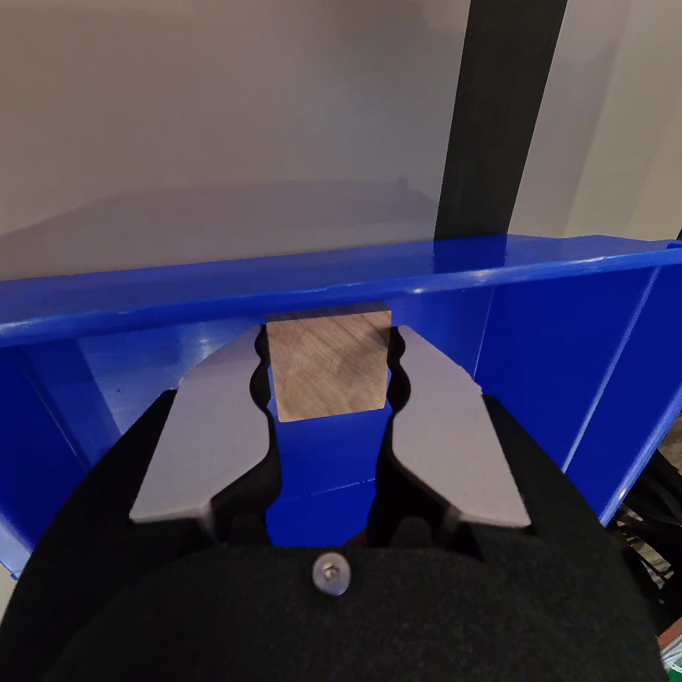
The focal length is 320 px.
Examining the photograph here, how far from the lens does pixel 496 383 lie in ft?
0.72

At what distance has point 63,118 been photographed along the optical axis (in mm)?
119

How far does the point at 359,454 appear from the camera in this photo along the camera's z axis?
242 mm

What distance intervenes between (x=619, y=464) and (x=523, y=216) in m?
0.14

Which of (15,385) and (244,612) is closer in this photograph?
(244,612)

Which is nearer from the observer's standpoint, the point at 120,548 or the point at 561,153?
the point at 120,548

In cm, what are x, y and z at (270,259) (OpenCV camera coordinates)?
(-3.5, -3.9, 15.6)

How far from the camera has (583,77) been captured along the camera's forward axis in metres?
0.17

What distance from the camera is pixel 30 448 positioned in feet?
0.47

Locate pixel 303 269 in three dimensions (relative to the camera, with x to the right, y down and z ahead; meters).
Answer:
(-0.013, -0.023, 0.107)

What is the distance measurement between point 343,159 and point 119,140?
0.305 feet

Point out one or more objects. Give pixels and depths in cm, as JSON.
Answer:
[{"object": "dark strip", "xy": [484, 139], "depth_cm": 16.8}, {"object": "wooden cube", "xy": [327, 369], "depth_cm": 13.1}, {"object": "blue bin", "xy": [319, 287], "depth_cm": 7.4}]

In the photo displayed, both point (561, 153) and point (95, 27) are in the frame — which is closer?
point (95, 27)

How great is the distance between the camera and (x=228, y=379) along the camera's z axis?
9.2cm

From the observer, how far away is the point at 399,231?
0.578 ft

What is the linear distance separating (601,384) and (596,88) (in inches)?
5.89

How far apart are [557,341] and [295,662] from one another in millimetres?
186

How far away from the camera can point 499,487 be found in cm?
6.6
